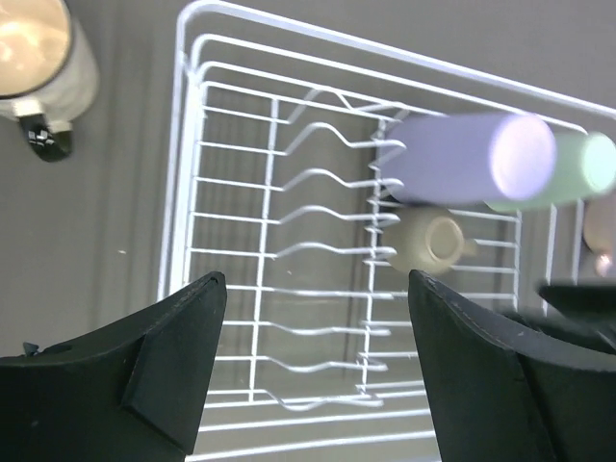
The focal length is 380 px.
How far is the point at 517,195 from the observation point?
0.26m

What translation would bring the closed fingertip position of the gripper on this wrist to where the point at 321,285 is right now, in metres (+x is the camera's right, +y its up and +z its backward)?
(0.008, -0.034, -0.222)

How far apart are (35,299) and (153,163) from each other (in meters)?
0.14

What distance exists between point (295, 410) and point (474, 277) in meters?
0.24

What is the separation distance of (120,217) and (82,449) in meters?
0.28

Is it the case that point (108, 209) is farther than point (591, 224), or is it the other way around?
point (591, 224)

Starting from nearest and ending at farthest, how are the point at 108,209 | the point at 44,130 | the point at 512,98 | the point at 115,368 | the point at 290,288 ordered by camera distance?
the point at 115,368, the point at 44,130, the point at 108,209, the point at 290,288, the point at 512,98

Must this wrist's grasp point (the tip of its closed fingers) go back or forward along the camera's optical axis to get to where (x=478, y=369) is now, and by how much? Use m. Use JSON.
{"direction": "back", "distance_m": 0.067}

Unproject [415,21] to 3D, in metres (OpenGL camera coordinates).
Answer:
(0.109, 0.224, -0.398)

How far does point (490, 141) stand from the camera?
25.6 cm

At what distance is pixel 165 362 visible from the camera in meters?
0.09

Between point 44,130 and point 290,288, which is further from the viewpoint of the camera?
point 290,288

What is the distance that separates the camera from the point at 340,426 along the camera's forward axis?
38.2 centimetres

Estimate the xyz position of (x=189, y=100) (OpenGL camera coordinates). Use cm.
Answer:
(-10.7, 11.4, -32.5)

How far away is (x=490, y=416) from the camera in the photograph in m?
0.08

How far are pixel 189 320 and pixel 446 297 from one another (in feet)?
0.25

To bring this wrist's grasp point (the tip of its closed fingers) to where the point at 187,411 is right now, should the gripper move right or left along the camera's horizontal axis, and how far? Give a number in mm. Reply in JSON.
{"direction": "left", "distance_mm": 37}

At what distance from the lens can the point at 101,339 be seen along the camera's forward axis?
8.2cm

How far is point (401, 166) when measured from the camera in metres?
0.34

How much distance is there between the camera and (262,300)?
35.3cm

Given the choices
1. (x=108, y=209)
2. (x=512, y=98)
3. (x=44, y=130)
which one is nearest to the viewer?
(x=44, y=130)

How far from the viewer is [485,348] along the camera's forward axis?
7.9cm

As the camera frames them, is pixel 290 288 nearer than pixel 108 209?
No

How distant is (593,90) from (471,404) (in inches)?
22.29

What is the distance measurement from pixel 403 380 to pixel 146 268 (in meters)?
0.28

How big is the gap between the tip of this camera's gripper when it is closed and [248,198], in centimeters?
21.1

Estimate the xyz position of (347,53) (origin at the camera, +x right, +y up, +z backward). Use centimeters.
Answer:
(3.5, 17.8, -37.3)
